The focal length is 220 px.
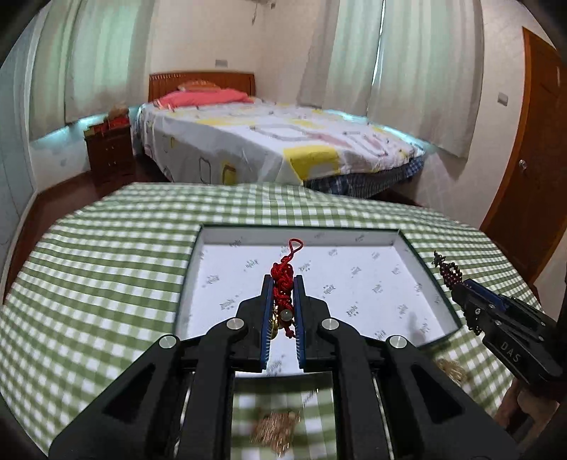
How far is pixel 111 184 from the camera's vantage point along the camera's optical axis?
4.784ft

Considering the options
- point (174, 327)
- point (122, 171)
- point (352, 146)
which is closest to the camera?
point (174, 327)

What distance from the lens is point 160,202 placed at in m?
0.389

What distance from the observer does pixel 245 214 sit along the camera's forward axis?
0.393 m

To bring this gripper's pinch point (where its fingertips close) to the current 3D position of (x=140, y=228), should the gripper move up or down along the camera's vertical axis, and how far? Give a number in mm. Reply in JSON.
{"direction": "up", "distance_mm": 35}

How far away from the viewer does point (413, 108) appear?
1227 millimetres

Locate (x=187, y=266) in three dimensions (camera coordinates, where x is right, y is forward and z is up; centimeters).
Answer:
(-11.2, 23.4, -4.4)

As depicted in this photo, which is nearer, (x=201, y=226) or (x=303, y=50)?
(x=201, y=226)

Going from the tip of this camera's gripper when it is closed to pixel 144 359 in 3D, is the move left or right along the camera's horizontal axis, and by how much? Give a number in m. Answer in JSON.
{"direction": "left", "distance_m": 0.047}

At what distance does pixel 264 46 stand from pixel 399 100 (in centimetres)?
188.4

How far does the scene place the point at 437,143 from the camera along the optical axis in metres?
1.248

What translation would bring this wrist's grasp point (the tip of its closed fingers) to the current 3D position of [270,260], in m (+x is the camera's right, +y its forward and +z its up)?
(-0.018, 0.173, -0.011)

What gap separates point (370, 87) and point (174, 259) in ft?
6.337

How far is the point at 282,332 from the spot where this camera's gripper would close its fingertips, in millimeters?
114

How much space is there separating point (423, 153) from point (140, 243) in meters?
1.772

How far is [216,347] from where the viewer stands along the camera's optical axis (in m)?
0.064

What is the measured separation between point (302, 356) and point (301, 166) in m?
0.524

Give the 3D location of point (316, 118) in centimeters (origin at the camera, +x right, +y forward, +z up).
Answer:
(21.8, 131.6, 73.7)

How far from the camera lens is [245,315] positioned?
8.6cm

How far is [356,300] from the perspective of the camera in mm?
260

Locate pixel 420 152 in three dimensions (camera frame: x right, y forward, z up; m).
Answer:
(1.022, 1.333, 0.568)

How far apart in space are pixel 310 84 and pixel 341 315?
2192mm

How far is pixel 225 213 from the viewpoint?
0.388 m

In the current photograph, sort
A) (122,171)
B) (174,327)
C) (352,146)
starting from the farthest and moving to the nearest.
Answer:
(122,171), (352,146), (174,327)

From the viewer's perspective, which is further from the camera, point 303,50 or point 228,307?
point 303,50

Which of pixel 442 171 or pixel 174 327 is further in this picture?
pixel 442 171

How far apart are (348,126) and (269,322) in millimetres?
1381
